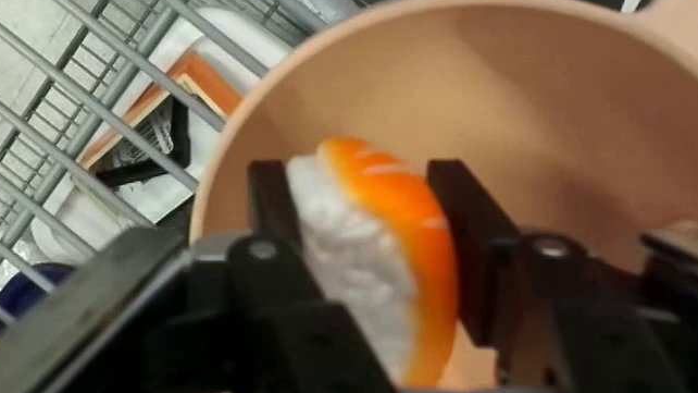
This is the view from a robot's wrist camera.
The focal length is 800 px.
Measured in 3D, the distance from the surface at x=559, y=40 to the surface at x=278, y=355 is ten centimetres.
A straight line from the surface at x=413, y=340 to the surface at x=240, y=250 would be four centimetres long.
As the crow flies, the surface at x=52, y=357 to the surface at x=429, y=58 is eleven centimetres.
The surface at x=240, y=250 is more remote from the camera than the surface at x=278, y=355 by three centimetres.
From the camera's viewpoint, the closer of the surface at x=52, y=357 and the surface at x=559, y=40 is the surface at x=52, y=357.
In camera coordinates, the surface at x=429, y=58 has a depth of eighteen centimetres.
